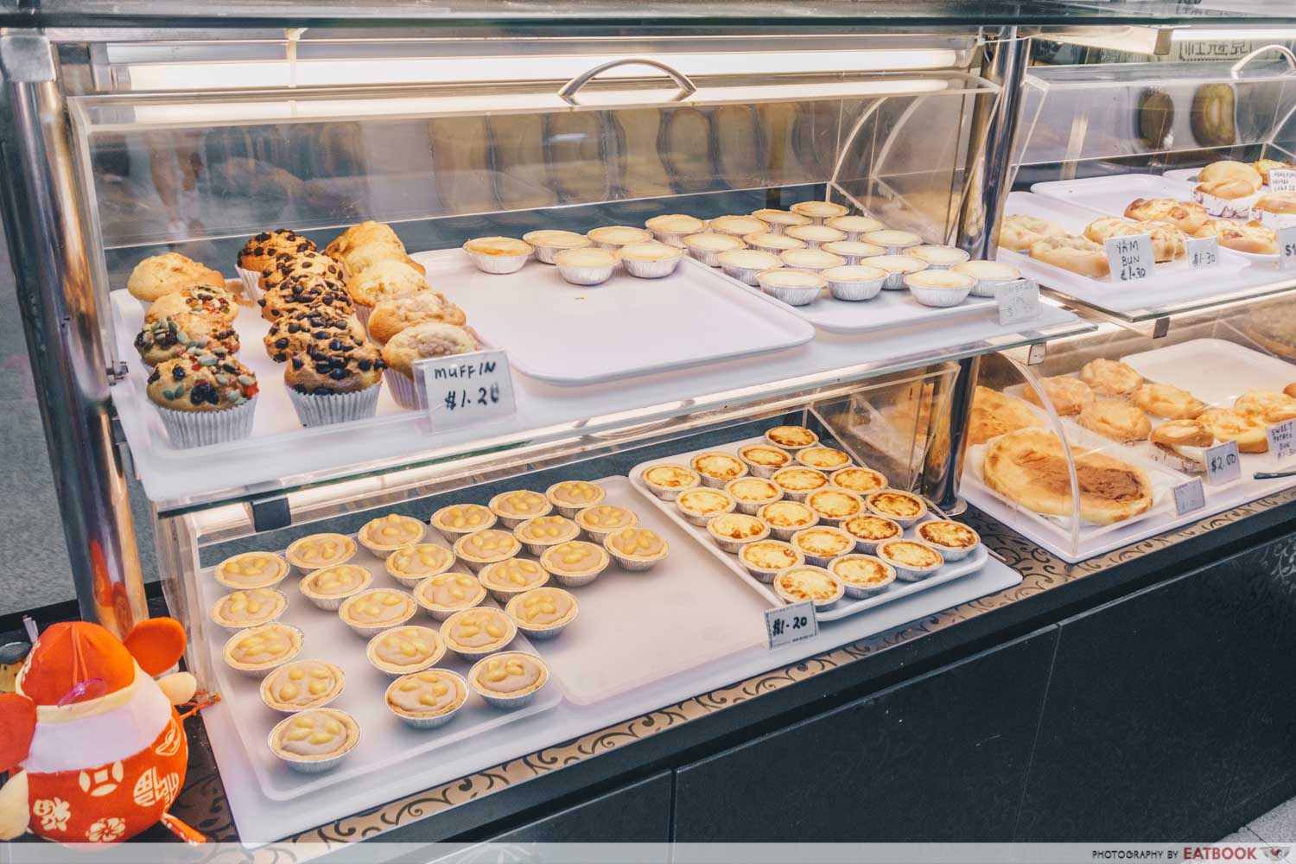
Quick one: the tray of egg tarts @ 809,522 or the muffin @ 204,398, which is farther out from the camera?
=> the tray of egg tarts
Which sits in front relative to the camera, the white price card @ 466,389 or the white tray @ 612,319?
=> the white price card
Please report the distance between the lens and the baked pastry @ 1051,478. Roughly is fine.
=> 1.5 meters
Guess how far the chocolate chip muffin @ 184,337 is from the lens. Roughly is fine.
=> 1.0 meters
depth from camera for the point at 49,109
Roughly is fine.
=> 0.9 meters
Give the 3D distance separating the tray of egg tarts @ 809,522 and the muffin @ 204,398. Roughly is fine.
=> 0.6 meters
